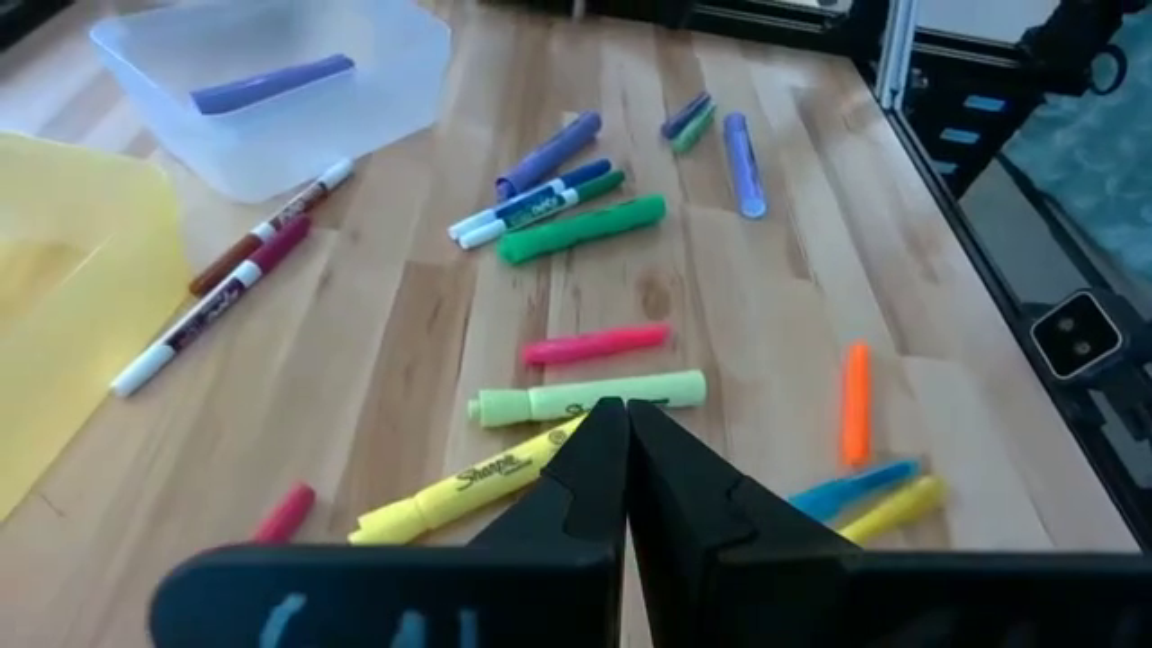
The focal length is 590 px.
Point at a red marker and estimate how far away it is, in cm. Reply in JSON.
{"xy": [270, 254], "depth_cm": 32.5}
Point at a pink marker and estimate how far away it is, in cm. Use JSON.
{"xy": [614, 341], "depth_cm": 32.4}
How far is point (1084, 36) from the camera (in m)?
0.63
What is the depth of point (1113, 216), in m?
2.12
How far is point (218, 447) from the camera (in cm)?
25.9
